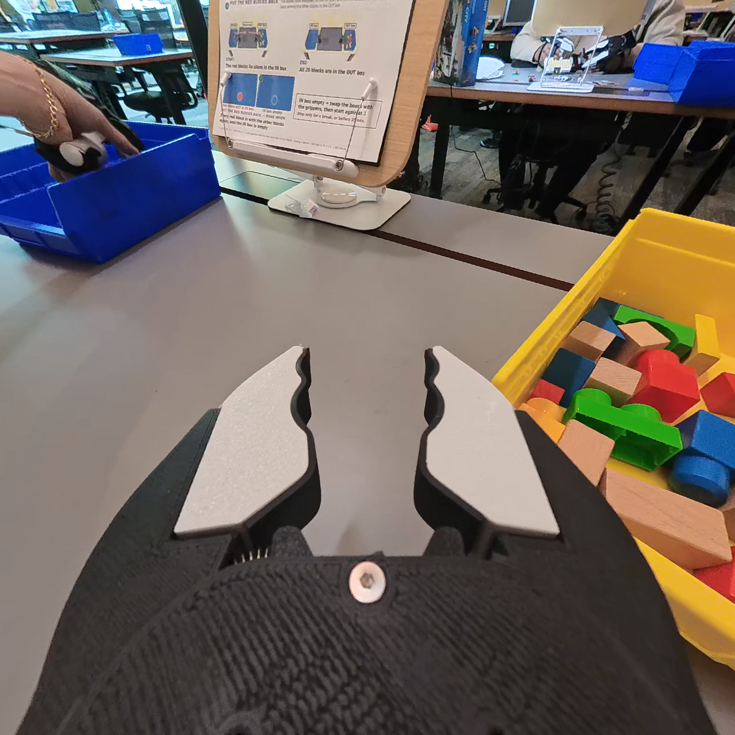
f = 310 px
From the lens, the point at (384, 110) is about 35.3cm away.
The point at (552, 408) has a depth from the camera of 22.9cm.
Comparing the point at (507, 91) with the point at (598, 160), the object at greater depth is the point at (598, 160).
Along the optical axis, the point at (102, 412) is offset behind the point at (644, 600) by 22.4cm.
From the lens, the point at (303, 293) is about 38.4cm away.
The real-world distance between the point at (102, 412) and the point at (644, 600) is approximately 36.1cm.
